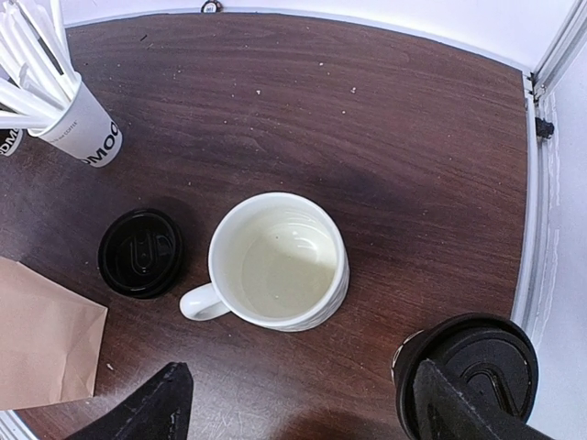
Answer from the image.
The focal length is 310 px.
Question: please estimate depth for the black lid at (141, 247)
Answer: 281 mm

Question: On which side, left or right, of the fingers is the black lid at (141, 247)?
Answer: left

Question: Looking down from my wrist, is the cream mug off to my left? Reply YES or NO.
Answer: YES

Question: how far forward along the gripper's axis is the cream mug relative to the finger tips
Answer: 174 mm

Question: If the hand keeps moving straight where it points, how far until the fingertips are level with the black paper cup at (481, 347)?
Answer: 33 mm

Question: To grab the black paper cup at (481, 347), do I steer left or right?
Answer: right

